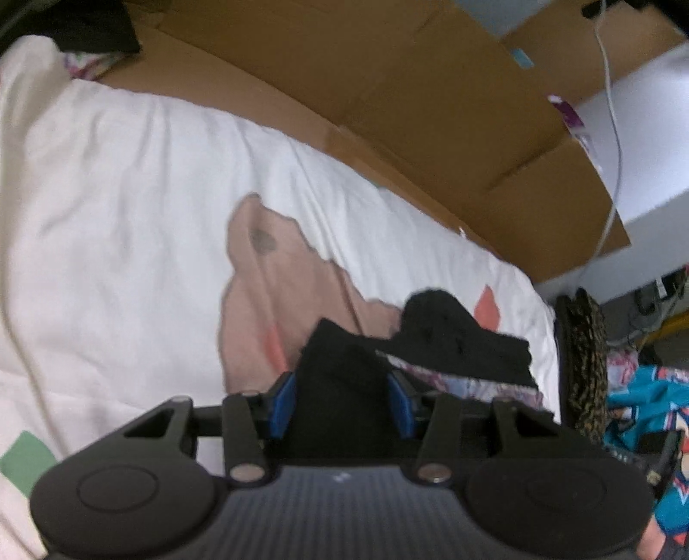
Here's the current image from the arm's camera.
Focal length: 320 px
Prompt: How far into the scene is the spot at pixel (549, 194), counting from the camera? Answer in a sentence.
Response: That's 34.7 centimetres.

Prompt: Who's farther from the camera here, the spot at pixel (164, 230) or the spot at pixel (71, 335)? Answer in a sentence.
Response: The spot at pixel (164, 230) sits farther back.

Prompt: Along the viewing direction, how far away is the spot at pixel (414, 64)? Answer in a sentence.
Response: The depth is 26.8 centimetres.

Prompt: Could you estimate how much farther the spot at pixel (455, 287) is from the camera than the spot at pixel (224, 143)? Tell me briefly.
Response: 12.1 centimetres, approximately.

Prompt: what depth is the spot at pixel (508, 418) at
Answer in a sentence.
Response: That's 7.7 centimetres.

